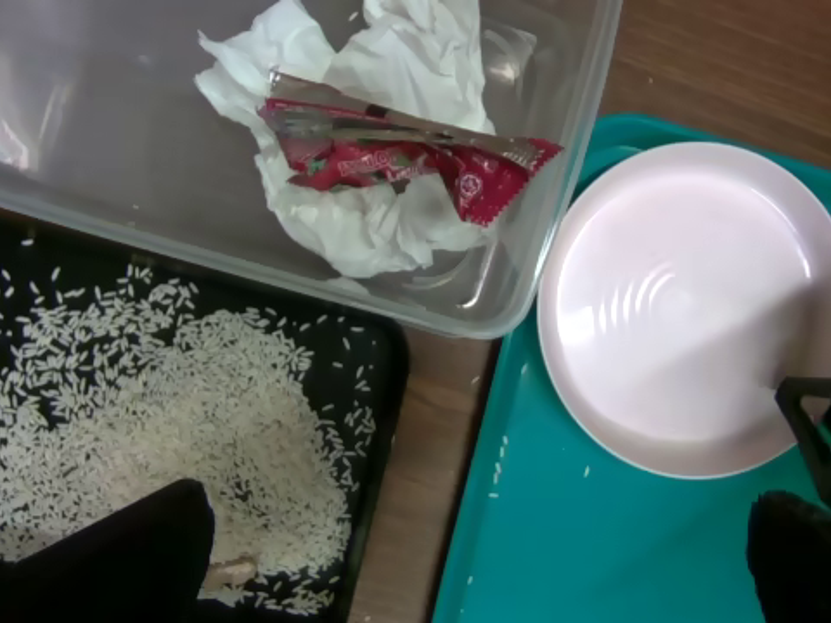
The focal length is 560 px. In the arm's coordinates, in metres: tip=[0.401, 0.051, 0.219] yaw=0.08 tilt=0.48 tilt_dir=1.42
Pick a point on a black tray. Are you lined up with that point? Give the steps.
Black tray: pixel (90, 258)
Going straight down, the gripper lands at: (434, 378)
Offset right in the image ≈ -0.182 m
Offset up in the image ≈ 0.063 m
Image right, in the arm's axes = (cos(yaw), sin(yaw)) = (cos(0.08), sin(0.08)) = (0.997, 0.080)
Image up, in the arm's axes = (-sin(yaw), cos(yaw)) = (-0.080, 0.997)
Move = offset right × image right + offset up × image up = -0.182 × (0.997, 0.080) + 0.063 × (-0.080, 0.997) = (-0.186, 0.048) m
Target = tip + move = (0.401, 0.051) + (-0.186, 0.048) = (0.215, 0.099) m
Length of the move = √((-0.186)² + 0.048²) = 0.192 m
Lined up (within 0.02 m)? 0.192 ≥ 0.02, so no
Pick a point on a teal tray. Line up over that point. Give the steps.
Teal tray: pixel (606, 545)
Going straight down, the gripper lands at: (434, 378)
Offset right in the image ≈ 0.101 m
Offset up in the image ≈ -0.098 m
Image right, in the arm's axes = (cos(yaw), sin(yaw)) = (cos(0.08), sin(0.08)) = (0.997, 0.080)
Image up, in the arm's axes = (-sin(yaw), cos(yaw)) = (-0.080, 0.997)
Move = offset right × image right + offset up × image up = 0.101 × (0.997, 0.080) + (-0.098) × (-0.080, 0.997) = (0.109, -0.090) m
Target = tip + move = (0.401, 0.051) + (0.109, -0.090) = (0.510, -0.039) m
Length of the move = √(0.109² + (-0.090)²) = 0.141 m
Lined up before the move (within 0.02 m)? 0.141 ≥ 0.02, so no
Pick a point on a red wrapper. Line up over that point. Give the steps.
Red wrapper: pixel (355, 144)
Going straight down, the gripper lands at: (434, 378)
Offset right in the image ≈ -0.038 m
Offset up in the image ≈ 0.110 m
Image right, in the arm's axes = (cos(yaw), sin(yaw)) = (cos(0.08), sin(0.08)) = (0.997, 0.080)
Image up, in the arm's axes = (-sin(yaw), cos(yaw)) = (-0.080, 0.997)
Move = offset right × image right + offset up × image up = -0.038 × (0.997, 0.080) + 0.110 × (-0.080, 0.997) = (-0.047, 0.107) m
Target = tip + move = (0.401, 0.051) + (-0.047, 0.107) = (0.354, 0.158) m
Length of the move = √((-0.047)² + 0.107²) = 0.117 m
Lined up before the move (within 0.02 m)? 0.117 ≥ 0.02, so no
